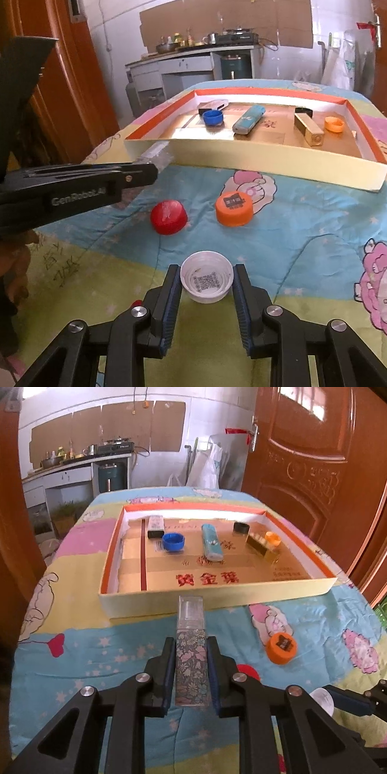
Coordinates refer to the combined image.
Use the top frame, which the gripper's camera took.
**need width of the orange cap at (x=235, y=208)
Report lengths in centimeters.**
About 2.9 centimeters, judging by the image.

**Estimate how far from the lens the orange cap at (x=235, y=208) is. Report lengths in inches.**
6.3 inches.

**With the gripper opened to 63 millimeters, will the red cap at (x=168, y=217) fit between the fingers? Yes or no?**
Yes.

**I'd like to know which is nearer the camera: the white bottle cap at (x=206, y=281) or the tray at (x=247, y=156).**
The white bottle cap, I think.

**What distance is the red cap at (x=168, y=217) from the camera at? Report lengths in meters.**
I'd say 0.167 meters.

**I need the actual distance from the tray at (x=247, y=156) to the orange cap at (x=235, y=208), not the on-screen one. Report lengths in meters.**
Somewhere around 0.067 meters.

